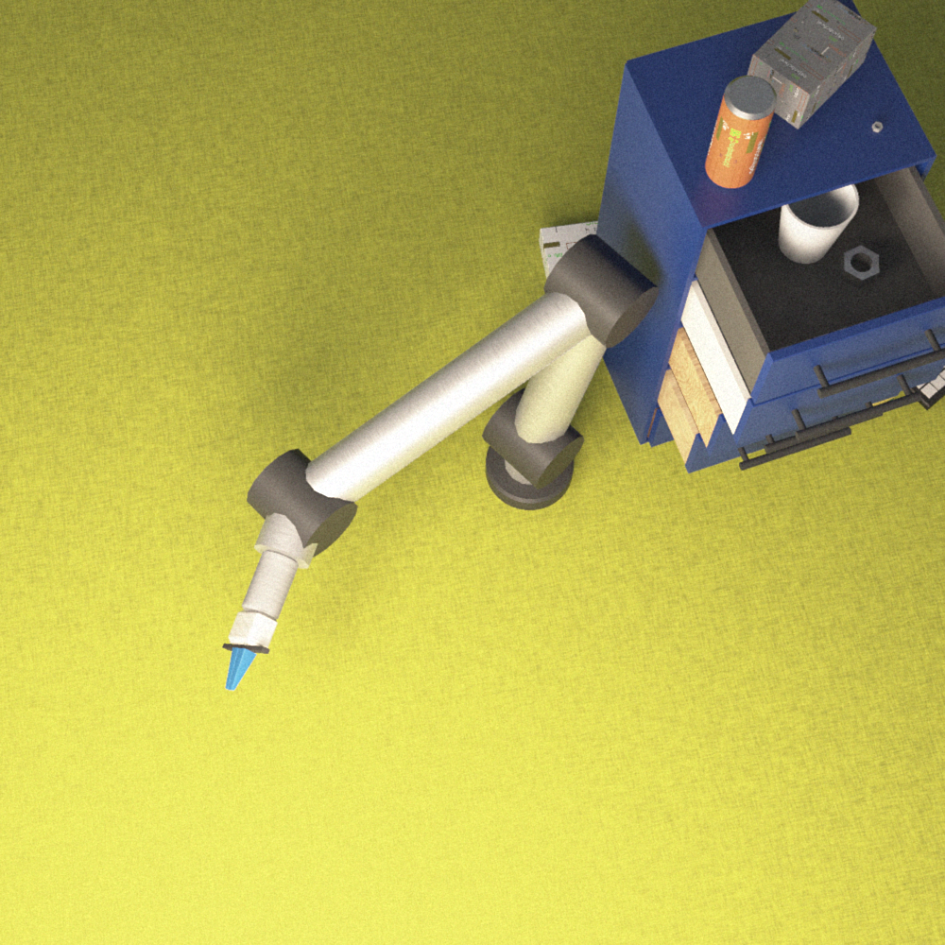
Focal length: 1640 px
[request] Judge whether the can at (740, 131) lies more than 0.8 m away from the camera. Reply YES or NO.
[reply] YES.
[request] Which of these is closer to the viewer: the nut at (863, 258) or the spot at pixel (572, 461)?
[reply] The nut at (863, 258).
[request] Which sits closer to the camera, the cup at (816, 213) or the spot at pixel (613, 382), in this frame?
[reply] The cup at (816, 213).
[request] Tell me how far into the scene the box at (812, 57) sits, measured from the camera. A rough figure will do.
[reply] 1.7 m.
